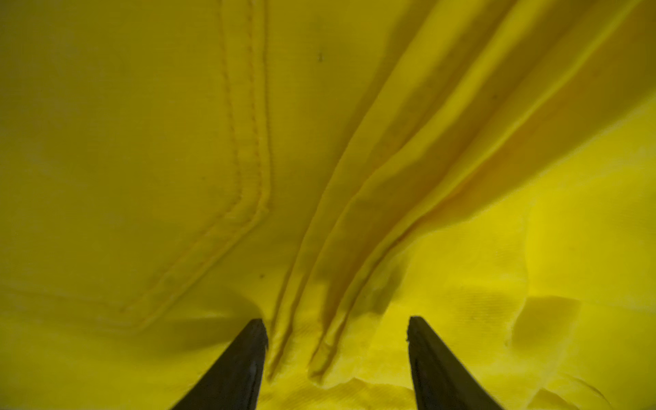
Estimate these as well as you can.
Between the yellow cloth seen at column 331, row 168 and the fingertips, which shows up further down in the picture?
the fingertips
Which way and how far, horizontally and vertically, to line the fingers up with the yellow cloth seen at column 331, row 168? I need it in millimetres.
right by 1 millimetre, up by 62 millimetres
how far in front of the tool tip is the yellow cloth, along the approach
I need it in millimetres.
12 millimetres
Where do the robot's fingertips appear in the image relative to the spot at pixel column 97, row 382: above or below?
above
